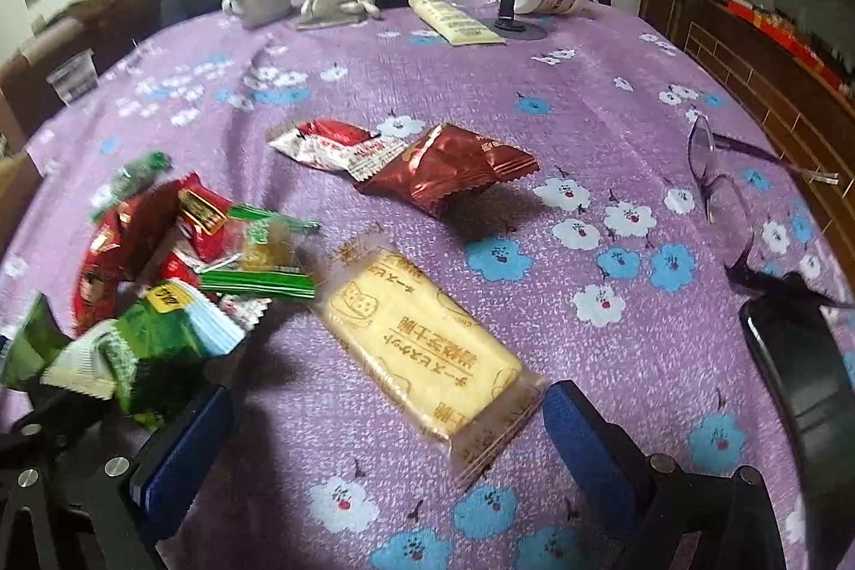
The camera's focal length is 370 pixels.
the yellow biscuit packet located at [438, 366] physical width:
38 mm
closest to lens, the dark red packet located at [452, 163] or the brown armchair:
The dark red packet
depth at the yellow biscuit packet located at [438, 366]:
112 mm
